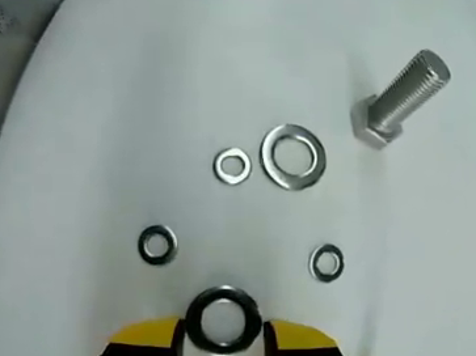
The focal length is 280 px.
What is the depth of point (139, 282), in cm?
12.9
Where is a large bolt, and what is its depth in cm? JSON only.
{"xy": [378, 117], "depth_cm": 12.7}
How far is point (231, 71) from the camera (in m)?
0.154
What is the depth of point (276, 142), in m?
0.143
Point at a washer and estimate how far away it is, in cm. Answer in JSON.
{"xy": [294, 182], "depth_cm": 13.8}
